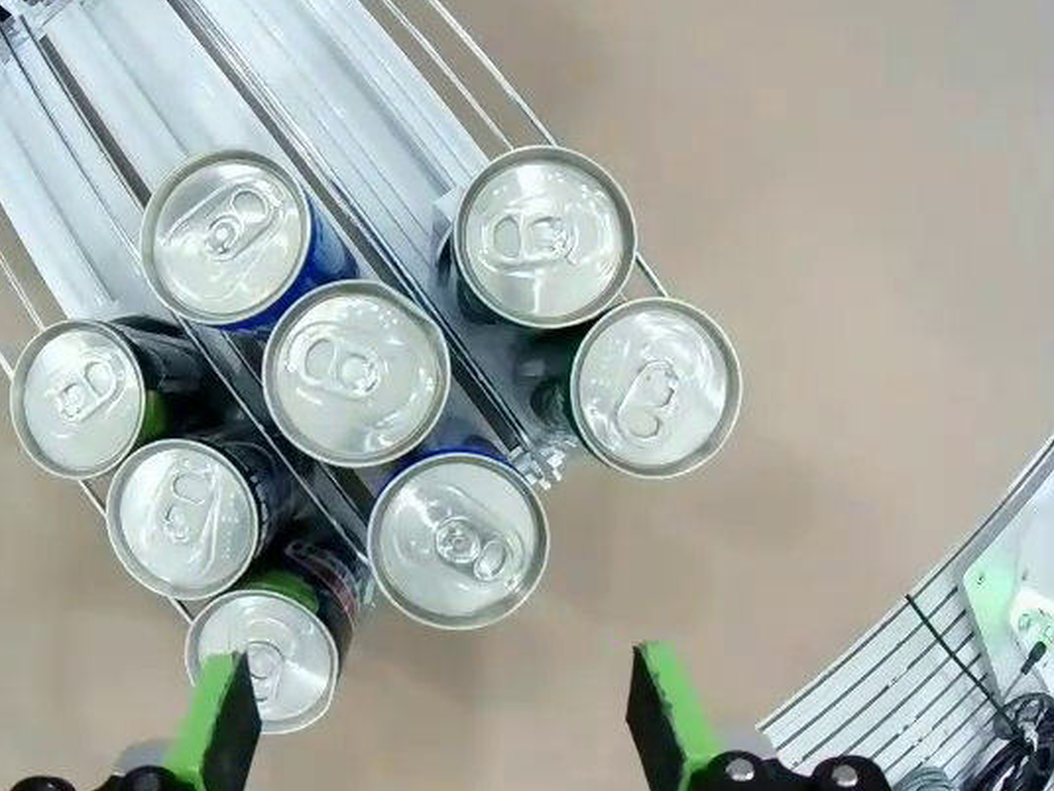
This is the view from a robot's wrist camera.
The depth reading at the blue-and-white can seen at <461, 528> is 8 inches.
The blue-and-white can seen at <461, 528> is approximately 2 inches in width.
